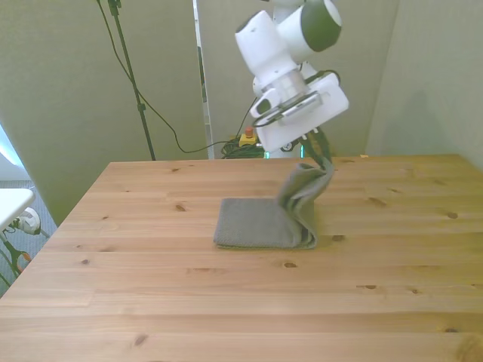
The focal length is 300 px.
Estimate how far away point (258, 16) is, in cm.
55.8
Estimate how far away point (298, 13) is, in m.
0.59
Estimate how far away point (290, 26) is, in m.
0.60
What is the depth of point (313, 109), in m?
0.61
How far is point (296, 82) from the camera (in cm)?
57.9
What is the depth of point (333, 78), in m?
0.61
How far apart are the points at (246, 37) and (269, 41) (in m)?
0.05
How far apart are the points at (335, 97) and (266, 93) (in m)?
0.14
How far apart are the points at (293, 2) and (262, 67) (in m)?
0.29
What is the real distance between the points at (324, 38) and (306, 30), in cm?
3.9
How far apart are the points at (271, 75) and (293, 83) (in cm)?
4.7
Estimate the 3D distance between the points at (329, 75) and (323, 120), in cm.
9.2
